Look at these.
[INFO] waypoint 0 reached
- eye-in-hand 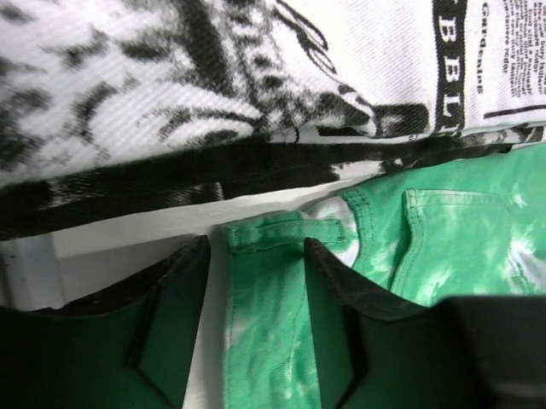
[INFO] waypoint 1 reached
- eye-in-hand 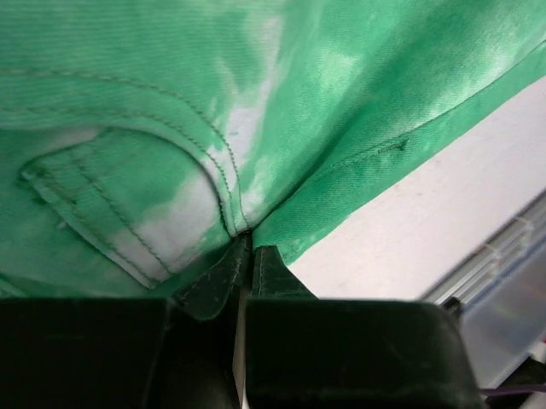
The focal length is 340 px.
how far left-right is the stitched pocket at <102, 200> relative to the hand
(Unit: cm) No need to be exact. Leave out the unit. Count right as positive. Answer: -5
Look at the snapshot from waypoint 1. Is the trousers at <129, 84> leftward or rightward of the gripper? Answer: left
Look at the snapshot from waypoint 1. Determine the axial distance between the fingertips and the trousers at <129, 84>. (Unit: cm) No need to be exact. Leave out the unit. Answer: 1
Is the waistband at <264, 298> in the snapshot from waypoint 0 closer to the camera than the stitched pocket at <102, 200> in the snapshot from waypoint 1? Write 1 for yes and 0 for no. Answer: 0
